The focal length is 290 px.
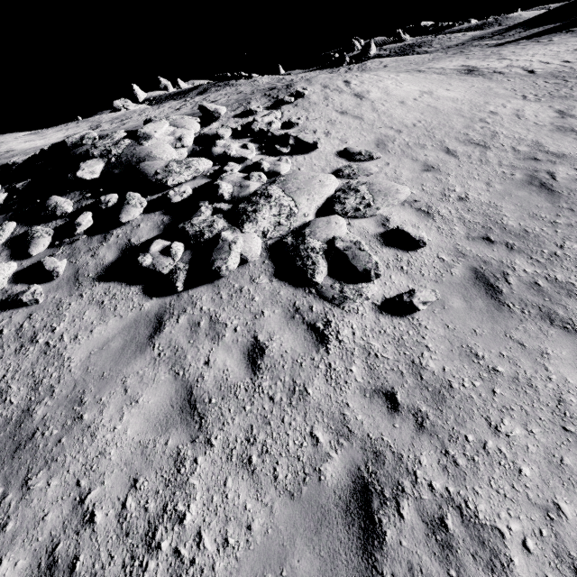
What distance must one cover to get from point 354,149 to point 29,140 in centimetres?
2221

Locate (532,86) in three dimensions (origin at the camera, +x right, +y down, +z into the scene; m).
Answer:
(11.29, -9.37, 13.36)

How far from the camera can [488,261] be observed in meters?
5.42

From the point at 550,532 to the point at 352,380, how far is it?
2.33 m

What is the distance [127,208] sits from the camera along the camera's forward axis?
708cm

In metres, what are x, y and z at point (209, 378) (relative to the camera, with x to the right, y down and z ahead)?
(-1.19, 1.35, 4.35)

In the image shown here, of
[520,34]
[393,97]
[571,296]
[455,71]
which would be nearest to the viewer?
[571,296]

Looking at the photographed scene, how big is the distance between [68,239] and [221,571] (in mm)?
7244

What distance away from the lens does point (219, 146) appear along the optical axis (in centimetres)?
864

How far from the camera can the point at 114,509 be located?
332 centimetres

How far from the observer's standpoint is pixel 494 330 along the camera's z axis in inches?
172

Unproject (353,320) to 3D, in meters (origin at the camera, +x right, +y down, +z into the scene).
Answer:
(1.08, 0.53, 4.78)

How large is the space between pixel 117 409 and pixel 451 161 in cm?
964

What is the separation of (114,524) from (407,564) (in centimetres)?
310

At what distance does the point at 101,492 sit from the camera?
136 inches

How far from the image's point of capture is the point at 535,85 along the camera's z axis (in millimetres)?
13430

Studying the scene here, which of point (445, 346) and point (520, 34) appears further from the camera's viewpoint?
point (520, 34)

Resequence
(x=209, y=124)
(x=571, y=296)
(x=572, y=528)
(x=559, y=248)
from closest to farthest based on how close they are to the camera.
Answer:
(x=572, y=528), (x=571, y=296), (x=559, y=248), (x=209, y=124)

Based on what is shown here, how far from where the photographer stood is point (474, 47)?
33281mm

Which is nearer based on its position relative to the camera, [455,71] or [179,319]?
[179,319]

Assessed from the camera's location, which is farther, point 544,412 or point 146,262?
point 146,262

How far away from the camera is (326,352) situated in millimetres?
4414

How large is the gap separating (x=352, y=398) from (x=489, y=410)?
167 cm
